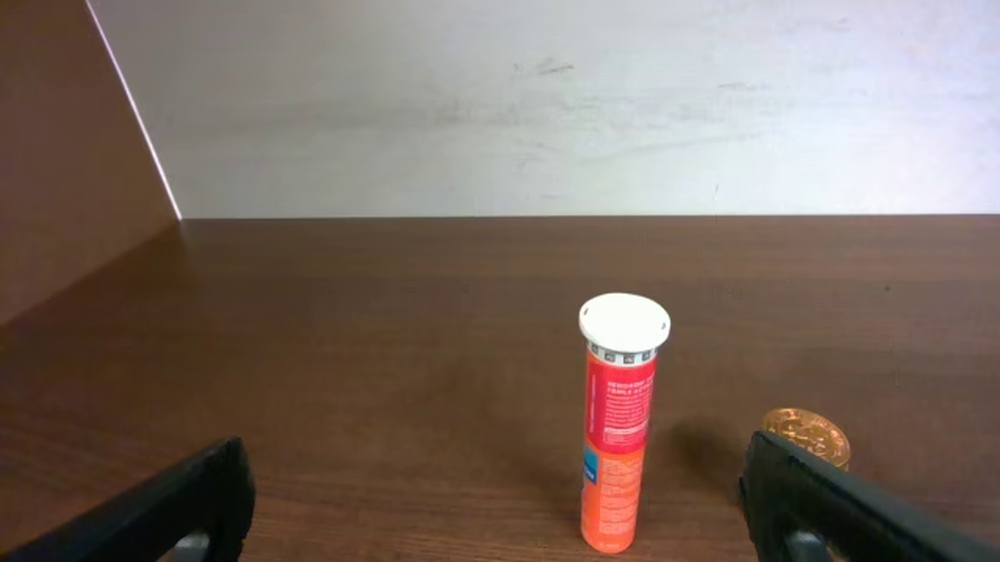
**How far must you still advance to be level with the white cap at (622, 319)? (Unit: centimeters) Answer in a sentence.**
Along where the gripper points, the separation between its tips and the white cap at (622, 319) is 9.3cm.

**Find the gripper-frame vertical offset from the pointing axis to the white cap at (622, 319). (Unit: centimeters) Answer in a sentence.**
The TCP, moving up or down in the end effector's frame to center on the white cap at (622, 319), needs to go 2.3cm down.

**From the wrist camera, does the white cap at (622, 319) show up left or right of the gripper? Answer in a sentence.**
Relative to my fingers, the white cap at (622, 319) is on my right.

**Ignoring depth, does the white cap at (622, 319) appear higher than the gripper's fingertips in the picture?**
Yes.

